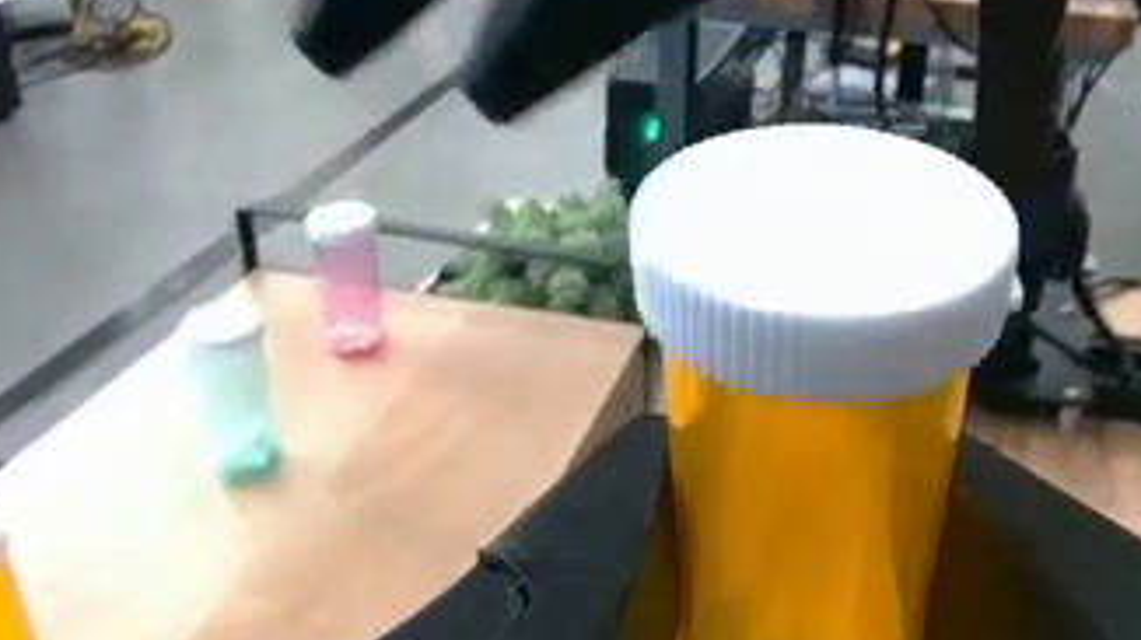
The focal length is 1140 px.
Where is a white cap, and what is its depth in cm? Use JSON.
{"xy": [820, 232], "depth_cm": 8.5}
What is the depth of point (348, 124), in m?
3.23
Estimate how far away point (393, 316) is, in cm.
50.7
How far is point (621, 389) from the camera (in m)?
0.47
